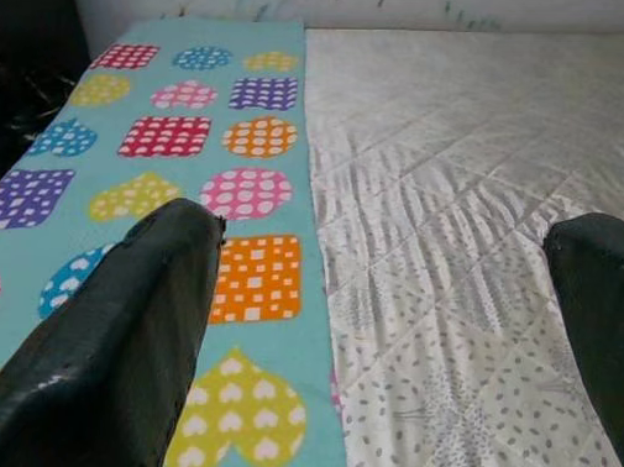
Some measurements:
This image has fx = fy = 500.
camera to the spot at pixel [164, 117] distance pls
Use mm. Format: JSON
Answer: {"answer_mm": 924}
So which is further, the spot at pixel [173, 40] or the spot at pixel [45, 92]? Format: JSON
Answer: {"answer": "spot at pixel [173, 40]"}
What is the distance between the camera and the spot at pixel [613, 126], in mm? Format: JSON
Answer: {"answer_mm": 922}
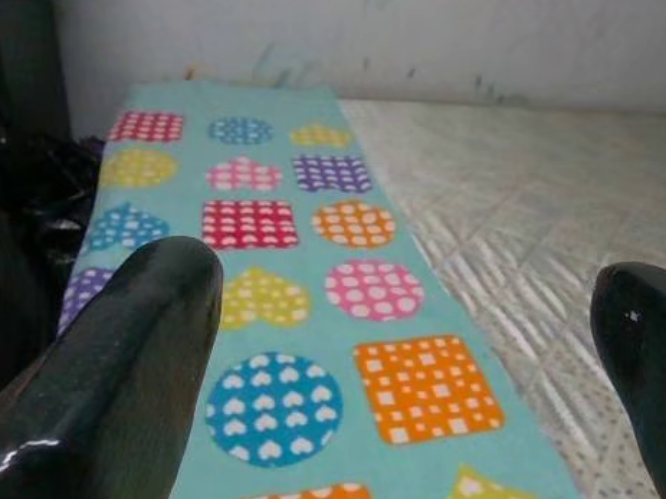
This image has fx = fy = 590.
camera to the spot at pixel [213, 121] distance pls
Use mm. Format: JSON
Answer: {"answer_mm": 1174}
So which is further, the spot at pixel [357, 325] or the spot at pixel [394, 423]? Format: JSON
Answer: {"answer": "spot at pixel [357, 325]"}
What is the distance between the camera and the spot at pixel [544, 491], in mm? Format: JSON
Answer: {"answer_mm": 531}
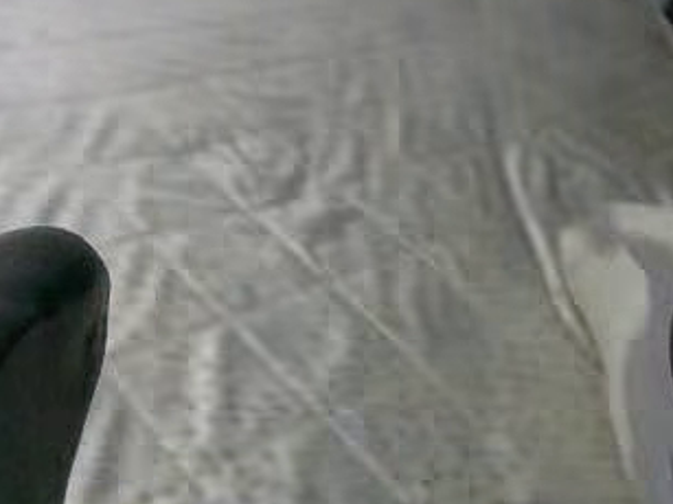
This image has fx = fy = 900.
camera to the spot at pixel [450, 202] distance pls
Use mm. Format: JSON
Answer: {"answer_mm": 813}
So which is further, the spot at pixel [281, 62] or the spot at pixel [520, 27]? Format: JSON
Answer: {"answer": "spot at pixel [520, 27]"}
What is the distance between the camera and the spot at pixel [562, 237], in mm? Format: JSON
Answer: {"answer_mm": 773}
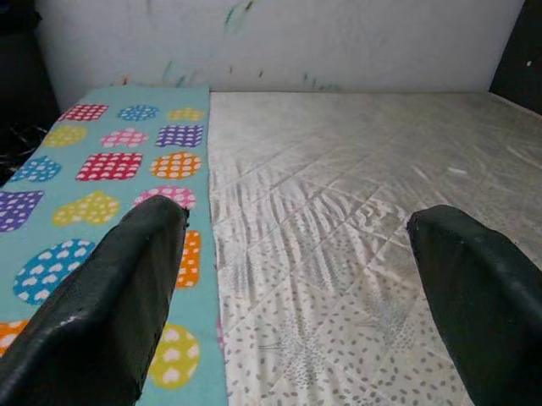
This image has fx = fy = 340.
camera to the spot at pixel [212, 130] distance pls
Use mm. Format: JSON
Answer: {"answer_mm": 1072}
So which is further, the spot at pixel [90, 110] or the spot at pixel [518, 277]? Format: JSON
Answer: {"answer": "spot at pixel [90, 110]"}
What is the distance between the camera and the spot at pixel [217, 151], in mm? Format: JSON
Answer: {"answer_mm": 964}
